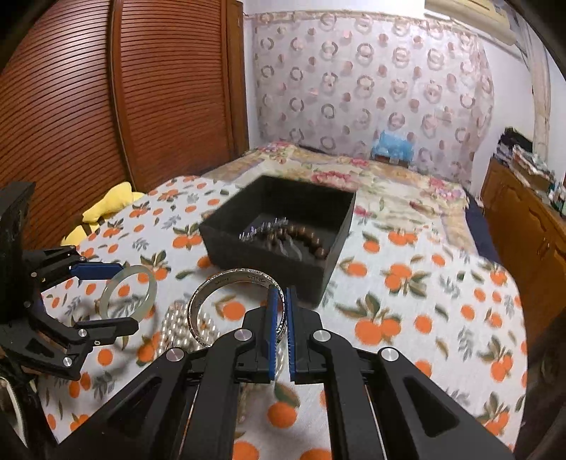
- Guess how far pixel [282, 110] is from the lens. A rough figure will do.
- About 194 centimetres.
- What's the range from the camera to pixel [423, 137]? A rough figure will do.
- About 147 centimetres.
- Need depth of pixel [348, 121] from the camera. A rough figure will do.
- About 174 centimetres.
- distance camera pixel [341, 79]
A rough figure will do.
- About 151 centimetres.
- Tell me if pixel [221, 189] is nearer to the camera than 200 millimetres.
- No.
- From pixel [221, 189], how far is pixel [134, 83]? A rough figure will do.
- About 78 centimetres.
